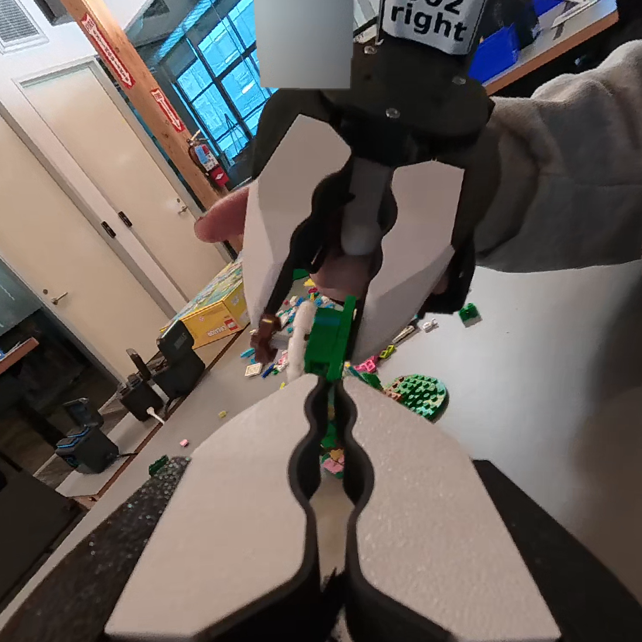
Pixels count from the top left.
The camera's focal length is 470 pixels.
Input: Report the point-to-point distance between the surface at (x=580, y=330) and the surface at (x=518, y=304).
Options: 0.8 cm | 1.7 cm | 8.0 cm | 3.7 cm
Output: 8.0 cm
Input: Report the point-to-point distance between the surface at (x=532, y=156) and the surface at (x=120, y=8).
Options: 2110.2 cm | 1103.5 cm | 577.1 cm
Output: 577.1 cm
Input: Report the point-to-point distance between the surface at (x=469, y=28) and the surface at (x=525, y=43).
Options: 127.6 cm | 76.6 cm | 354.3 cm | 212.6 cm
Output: 212.6 cm
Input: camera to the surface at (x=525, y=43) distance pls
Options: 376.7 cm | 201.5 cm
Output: 201.5 cm
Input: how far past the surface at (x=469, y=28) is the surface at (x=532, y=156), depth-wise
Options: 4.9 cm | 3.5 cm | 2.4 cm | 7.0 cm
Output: 7.0 cm
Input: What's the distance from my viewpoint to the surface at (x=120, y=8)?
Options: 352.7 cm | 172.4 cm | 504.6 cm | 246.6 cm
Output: 504.6 cm
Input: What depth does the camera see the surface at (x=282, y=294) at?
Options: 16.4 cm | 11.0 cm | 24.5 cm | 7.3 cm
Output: 16.4 cm
